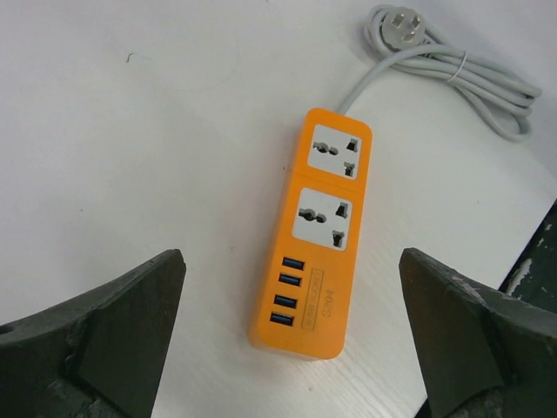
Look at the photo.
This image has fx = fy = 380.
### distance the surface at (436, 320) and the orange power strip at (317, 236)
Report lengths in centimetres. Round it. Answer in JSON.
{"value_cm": 11}

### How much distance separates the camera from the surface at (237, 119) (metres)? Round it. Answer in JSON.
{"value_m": 0.27}

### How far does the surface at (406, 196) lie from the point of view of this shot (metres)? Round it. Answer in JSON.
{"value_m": 0.28}

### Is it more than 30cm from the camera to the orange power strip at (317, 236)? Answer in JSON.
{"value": false}

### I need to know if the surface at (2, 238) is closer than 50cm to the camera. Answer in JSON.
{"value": true}

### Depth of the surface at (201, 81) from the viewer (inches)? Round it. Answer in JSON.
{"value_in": 11}

